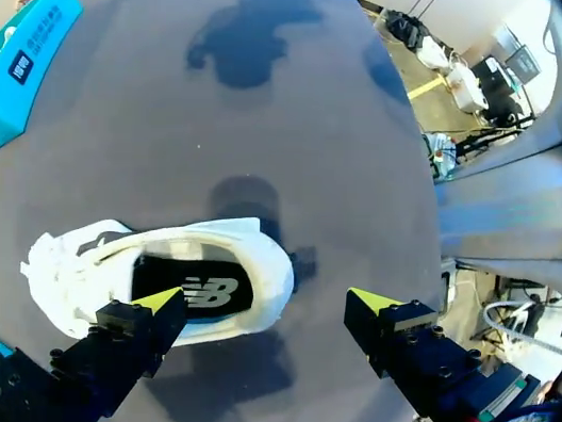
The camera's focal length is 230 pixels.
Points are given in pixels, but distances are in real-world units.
Pixel (340, 384) to pixel (143, 53), how far? Tell me briefly.
It comes to 0.519 m.
What's the distance from my viewpoint to pixel (321, 149)? Tell me briefly.
Roughly 0.242 m.
So which is further, pixel (150, 360) or pixel (340, 384)? Tell me briefly.
Farther: pixel (340, 384)
how far away is pixel (284, 128) from the camera in this shot
Tell me briefly.
Around 0.237 m.
Q: distance between pixel (389, 191) and pixel (284, 128)? Tell me briefly.
Roughly 0.145 m in a straight line.
Checking: how far is pixel (143, 53) from my camera right now? Tell me briefly.
0.217 m.
Please report the distance between the lens and pixel (389, 191). Tell me briefly.
It's about 0.252 m away.
How far off is pixel (283, 91) from whoever took this picture? Tell me briefly.
About 0.243 m from the camera.
